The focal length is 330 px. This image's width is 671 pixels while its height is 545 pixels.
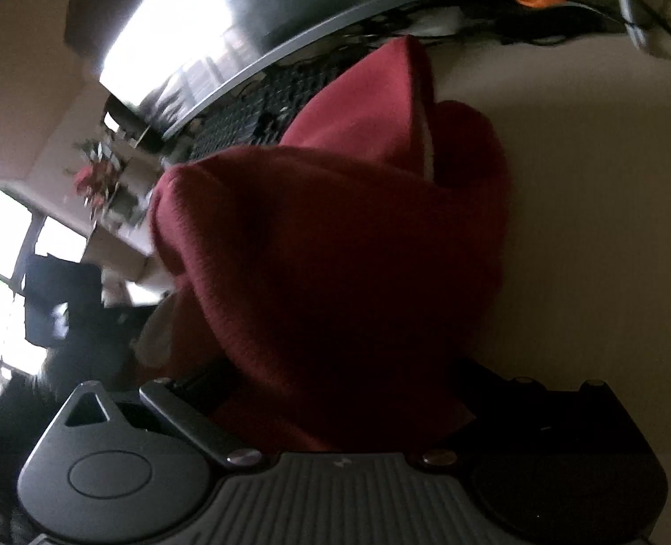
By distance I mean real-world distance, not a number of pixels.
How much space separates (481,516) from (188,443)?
62 millimetres

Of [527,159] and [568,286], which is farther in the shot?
[527,159]

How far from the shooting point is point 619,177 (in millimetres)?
146

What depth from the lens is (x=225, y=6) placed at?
267 mm

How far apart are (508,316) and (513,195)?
8.1cm

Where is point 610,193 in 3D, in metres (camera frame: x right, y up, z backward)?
(0.167, 0.049, -0.149)

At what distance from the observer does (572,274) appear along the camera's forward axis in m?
0.153

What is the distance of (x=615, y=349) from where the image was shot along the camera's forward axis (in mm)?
122

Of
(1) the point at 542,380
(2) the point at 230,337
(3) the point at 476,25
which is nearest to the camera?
(2) the point at 230,337

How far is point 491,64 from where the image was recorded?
0.250 meters

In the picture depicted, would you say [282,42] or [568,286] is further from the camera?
[282,42]

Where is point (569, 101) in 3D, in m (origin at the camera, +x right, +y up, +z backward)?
(0.179, 0.132, -0.185)

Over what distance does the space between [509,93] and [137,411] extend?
31.4cm

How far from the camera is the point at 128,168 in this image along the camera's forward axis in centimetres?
91.0

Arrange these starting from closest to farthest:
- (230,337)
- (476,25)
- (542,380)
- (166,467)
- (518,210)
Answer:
1. (166,467)
2. (230,337)
3. (542,380)
4. (518,210)
5. (476,25)

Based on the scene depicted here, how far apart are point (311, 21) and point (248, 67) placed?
13.6 centimetres

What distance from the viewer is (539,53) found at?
217 mm

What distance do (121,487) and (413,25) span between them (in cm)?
42.9

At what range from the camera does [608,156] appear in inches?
6.09

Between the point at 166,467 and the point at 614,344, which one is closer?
the point at 166,467

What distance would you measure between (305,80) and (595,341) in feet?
1.324

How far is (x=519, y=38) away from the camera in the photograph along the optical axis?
228 millimetres

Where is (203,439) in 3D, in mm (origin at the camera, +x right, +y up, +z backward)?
(-29, -37, -63)
